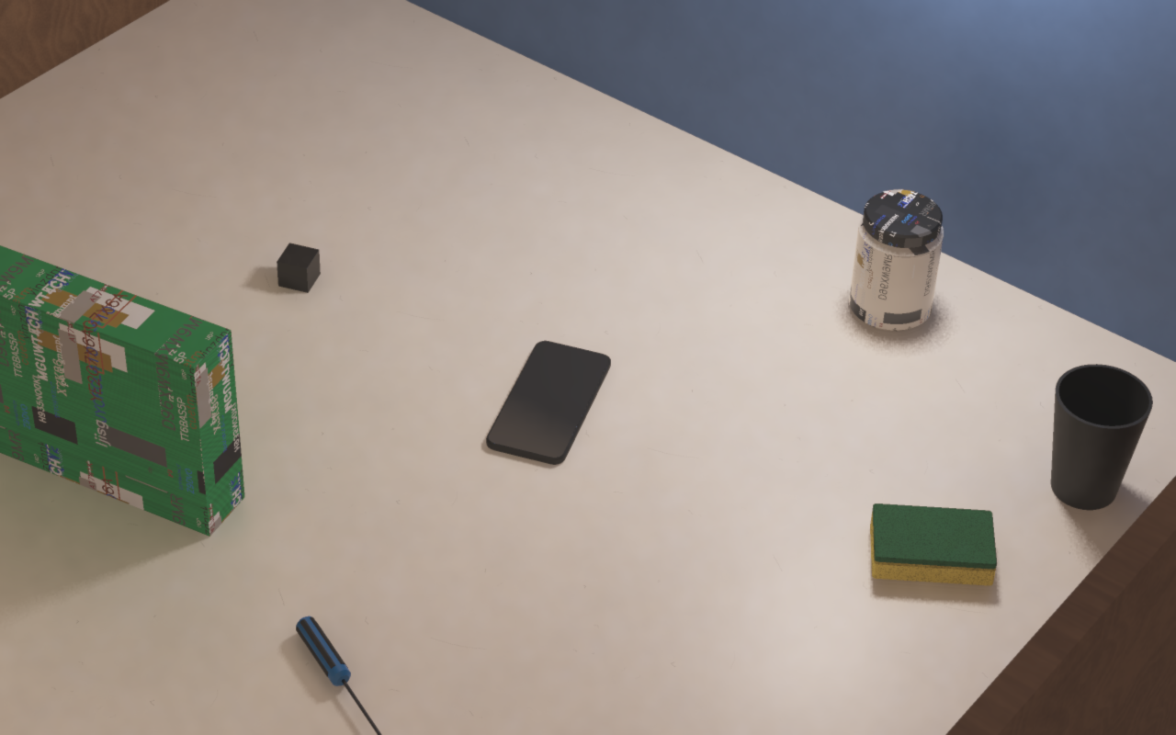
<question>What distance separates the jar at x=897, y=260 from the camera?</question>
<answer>7.4 feet.</answer>
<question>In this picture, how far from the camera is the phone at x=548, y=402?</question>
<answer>7.3 feet.</answer>
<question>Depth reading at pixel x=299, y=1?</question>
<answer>8.9 feet.</answer>
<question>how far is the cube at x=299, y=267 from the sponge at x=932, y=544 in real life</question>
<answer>2.1 feet.</answer>
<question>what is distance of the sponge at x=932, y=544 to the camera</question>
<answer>6.8 feet.</answer>
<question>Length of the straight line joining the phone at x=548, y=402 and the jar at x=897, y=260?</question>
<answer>1.1 feet.</answer>
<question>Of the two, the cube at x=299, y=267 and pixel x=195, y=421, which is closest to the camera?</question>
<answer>Pixel x=195, y=421.</answer>
